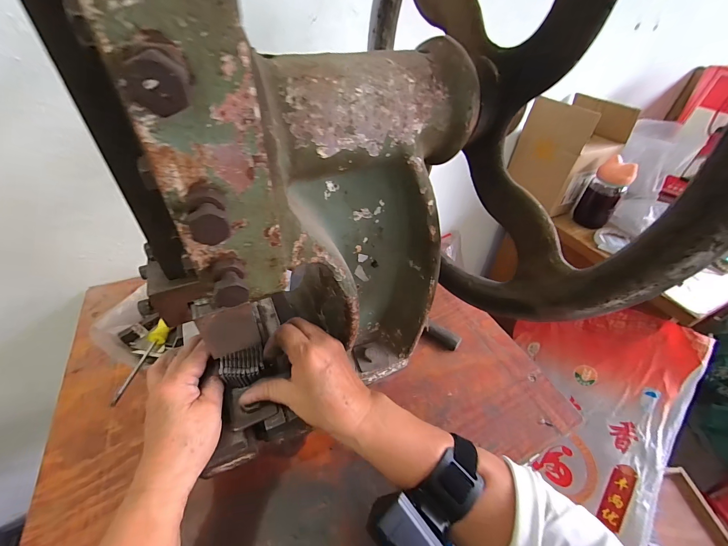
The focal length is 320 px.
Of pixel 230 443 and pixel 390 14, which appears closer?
pixel 230 443

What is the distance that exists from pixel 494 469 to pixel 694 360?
628 millimetres

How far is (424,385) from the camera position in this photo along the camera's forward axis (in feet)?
1.393

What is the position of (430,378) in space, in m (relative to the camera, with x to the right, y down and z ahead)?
(0.091, 0.146, 0.434)

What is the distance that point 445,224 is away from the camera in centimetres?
86.4

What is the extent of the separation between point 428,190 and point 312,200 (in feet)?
0.334

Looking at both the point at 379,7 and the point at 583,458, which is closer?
the point at 379,7

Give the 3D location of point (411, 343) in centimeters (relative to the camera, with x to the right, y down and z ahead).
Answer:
(6.3, 9.3, 41.6)

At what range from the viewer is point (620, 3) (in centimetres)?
70.9

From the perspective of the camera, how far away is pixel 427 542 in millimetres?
231

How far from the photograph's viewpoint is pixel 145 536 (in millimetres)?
208

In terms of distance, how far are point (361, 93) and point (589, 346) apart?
762 mm

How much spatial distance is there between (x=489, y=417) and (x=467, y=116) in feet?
1.151

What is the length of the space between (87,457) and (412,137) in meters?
0.479

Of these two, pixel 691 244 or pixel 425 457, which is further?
pixel 425 457

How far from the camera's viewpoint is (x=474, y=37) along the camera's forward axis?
10.72 inches

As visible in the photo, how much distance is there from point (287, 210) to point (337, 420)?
17.3 cm

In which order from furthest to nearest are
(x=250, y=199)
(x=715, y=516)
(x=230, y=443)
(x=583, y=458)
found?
(x=715, y=516)
(x=583, y=458)
(x=230, y=443)
(x=250, y=199)

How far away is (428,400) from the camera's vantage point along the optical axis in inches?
16.08

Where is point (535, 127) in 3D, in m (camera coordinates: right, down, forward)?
(0.385, -0.327, 0.706)

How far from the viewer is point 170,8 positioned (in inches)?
4.32

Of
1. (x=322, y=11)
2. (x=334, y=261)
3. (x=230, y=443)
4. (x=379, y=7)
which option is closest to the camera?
(x=334, y=261)

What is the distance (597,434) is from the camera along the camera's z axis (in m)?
0.674
